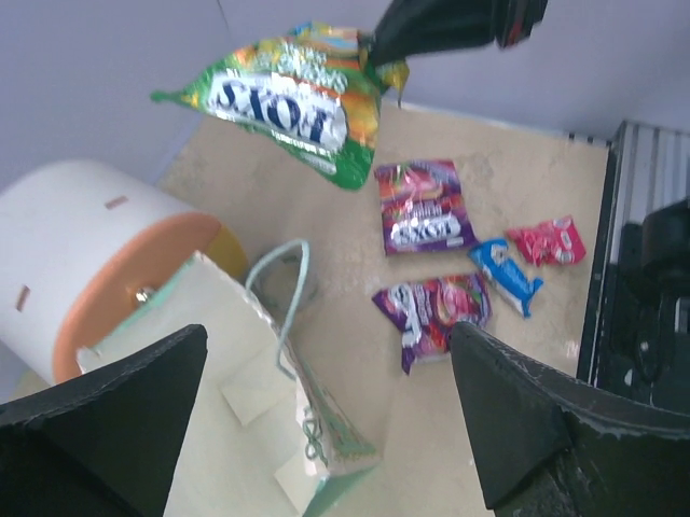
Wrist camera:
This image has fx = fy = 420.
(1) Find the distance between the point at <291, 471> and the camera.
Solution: 0.494m
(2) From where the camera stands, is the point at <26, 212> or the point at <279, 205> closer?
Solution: the point at <26, 212>
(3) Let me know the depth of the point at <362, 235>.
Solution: 0.639m
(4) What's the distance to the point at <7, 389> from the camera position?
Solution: 0.576m
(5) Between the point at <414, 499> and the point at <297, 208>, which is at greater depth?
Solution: the point at <297, 208>
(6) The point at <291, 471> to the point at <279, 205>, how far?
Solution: 0.389m
